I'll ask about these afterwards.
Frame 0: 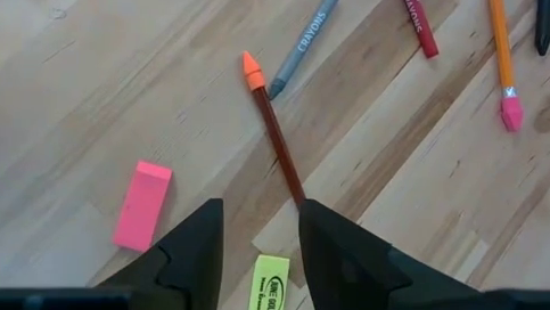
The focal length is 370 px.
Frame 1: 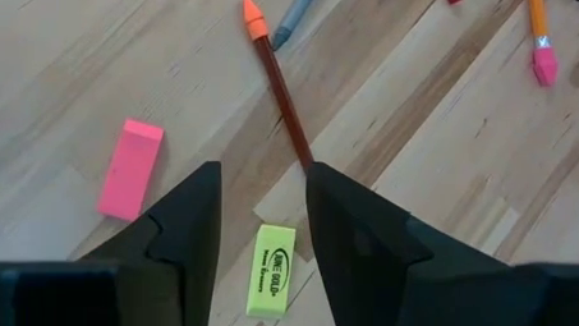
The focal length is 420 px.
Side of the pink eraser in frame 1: left.
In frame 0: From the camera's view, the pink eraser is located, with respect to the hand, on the left.
